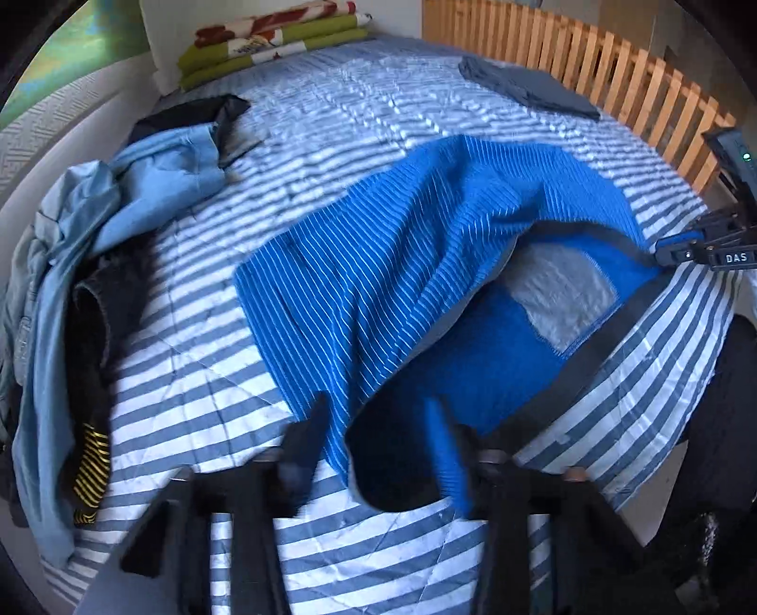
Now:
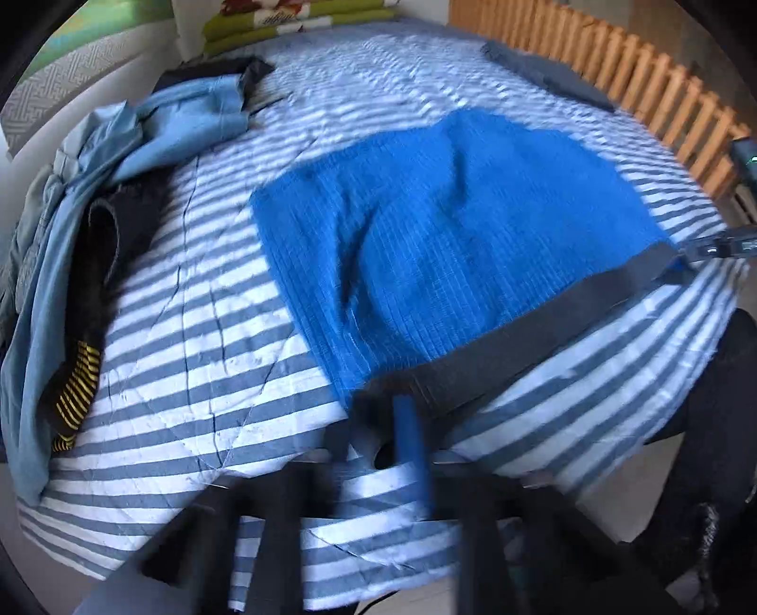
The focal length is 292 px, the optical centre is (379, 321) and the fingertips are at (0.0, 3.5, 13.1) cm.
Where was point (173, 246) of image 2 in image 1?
[163, 327]
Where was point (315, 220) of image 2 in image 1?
[304, 296]
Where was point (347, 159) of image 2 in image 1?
[330, 219]
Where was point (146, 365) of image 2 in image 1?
[156, 453]
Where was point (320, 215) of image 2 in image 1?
[308, 289]
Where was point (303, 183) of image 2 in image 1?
[286, 253]
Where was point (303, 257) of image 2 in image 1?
[295, 341]
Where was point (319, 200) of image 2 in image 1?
[305, 272]
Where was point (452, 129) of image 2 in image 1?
[438, 165]
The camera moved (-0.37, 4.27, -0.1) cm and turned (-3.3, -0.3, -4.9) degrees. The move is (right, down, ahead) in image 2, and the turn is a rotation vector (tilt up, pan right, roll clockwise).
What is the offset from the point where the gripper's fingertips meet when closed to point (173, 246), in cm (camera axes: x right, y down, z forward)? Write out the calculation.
In image 1: (163, 327)
Lens distortion: too large to triangulate
Estimated depth ≈ 20.0 cm
Right of the camera ≈ -17.8 cm
Down from the camera ≈ -6.5 cm
From the fingertips = (right, down, depth) − fingertips = (-17.8, -6.5, 20.0) − (0.0, 3.5, 13.1) = (-17.8, -10.0, 6.9) cm
Between the fingers? no
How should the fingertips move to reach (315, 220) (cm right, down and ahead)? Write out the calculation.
In image 1: (304, 296)
Lens distortion: too large to triangulate
Estimated depth ≈ 19.3 cm
Right of the camera ≈ -4.5 cm
Down from the camera ≈ -7.1 cm
From the fingertips = (right, down, depth) − fingertips = (-4.5, -7.1, 19.3) − (0.0, 3.5, 13.1) = (-4.5, -10.6, 6.2) cm
Between the fingers? no
